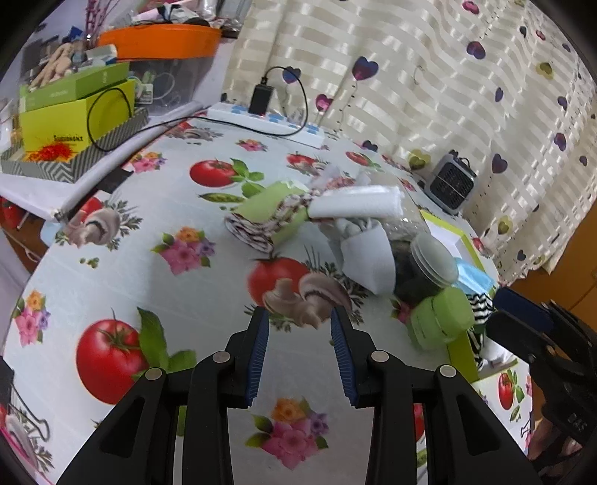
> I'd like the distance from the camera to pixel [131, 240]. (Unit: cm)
18.0 cm.
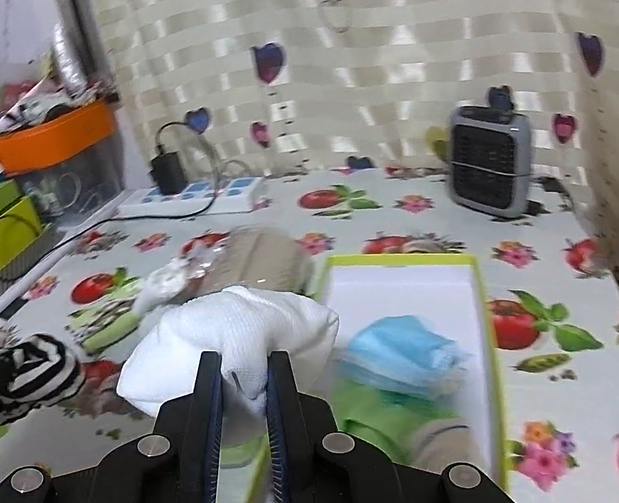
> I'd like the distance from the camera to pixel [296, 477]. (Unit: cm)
7.2 cm.
